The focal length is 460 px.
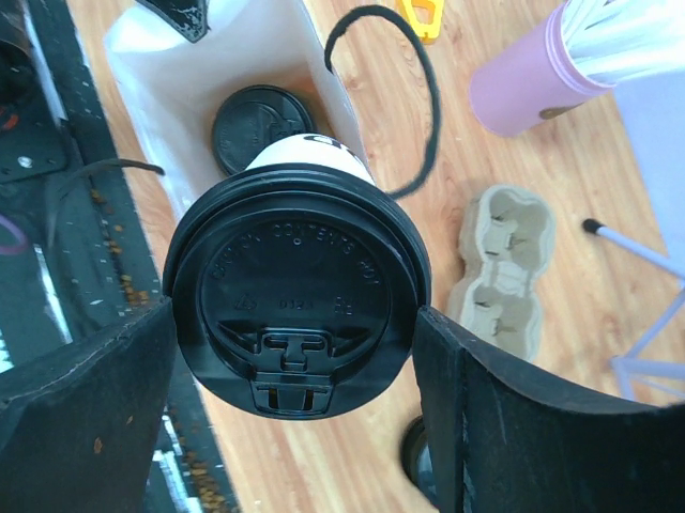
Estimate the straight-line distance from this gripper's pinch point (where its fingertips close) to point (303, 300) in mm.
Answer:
12

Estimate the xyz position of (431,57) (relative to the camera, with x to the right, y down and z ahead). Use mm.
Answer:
(117, -265, 614)

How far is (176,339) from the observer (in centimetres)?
14.1

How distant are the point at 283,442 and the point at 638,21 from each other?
0.553 m

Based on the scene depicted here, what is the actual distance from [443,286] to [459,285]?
0.043 m

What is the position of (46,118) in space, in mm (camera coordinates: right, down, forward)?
(-298, -140, 439)

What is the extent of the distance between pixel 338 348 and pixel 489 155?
549mm

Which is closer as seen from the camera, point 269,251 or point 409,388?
point 269,251

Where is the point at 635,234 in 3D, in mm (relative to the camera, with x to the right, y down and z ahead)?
(433, -33, 707)

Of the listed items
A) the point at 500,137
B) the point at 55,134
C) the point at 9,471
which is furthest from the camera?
the point at 500,137

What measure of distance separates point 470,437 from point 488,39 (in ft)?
2.222

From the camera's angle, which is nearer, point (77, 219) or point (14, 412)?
point (14, 412)

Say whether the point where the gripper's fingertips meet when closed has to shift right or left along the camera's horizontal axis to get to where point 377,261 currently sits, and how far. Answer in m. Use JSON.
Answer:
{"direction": "right", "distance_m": 0.026}

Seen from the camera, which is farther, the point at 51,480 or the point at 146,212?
the point at 146,212

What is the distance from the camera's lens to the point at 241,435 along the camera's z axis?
0.483 m

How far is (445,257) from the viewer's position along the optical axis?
1.939 feet

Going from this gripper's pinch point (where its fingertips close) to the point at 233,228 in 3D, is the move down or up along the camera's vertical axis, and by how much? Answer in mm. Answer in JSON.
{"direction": "up", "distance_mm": 25}

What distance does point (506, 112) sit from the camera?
1.944 ft

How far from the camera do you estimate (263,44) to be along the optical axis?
32.7 cm

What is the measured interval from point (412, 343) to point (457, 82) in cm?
56.2

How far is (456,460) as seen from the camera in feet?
0.328

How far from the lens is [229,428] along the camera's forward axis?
47.9cm

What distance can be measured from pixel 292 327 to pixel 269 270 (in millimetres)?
20

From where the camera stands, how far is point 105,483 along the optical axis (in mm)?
94

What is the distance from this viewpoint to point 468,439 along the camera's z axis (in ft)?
0.303

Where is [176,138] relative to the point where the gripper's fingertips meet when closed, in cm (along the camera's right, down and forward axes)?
(-10.2, -10.1, 16.8)

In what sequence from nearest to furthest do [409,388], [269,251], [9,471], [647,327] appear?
[9,471] → [269,251] → [409,388] → [647,327]
